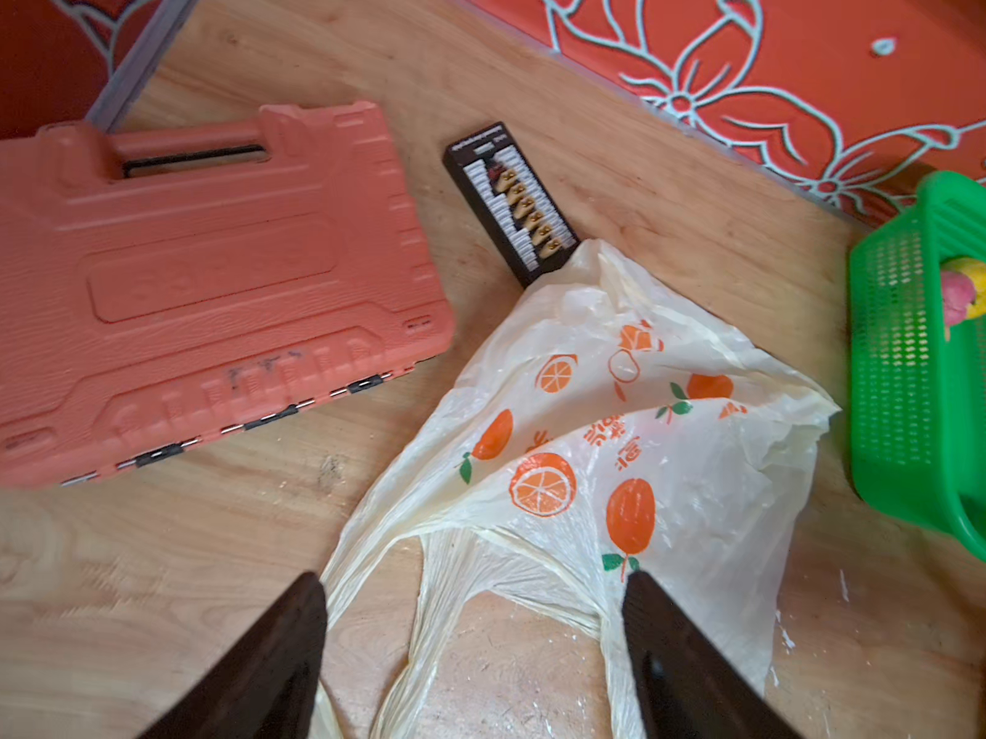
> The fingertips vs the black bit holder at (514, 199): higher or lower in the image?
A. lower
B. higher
A
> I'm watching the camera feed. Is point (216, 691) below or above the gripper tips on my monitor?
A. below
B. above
A
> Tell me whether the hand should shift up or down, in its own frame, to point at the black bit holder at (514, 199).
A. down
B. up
B
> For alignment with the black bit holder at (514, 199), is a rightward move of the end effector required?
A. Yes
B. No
A
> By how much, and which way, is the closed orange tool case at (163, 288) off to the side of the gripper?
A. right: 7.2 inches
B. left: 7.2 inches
B
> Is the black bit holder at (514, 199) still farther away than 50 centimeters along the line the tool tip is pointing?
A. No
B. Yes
A
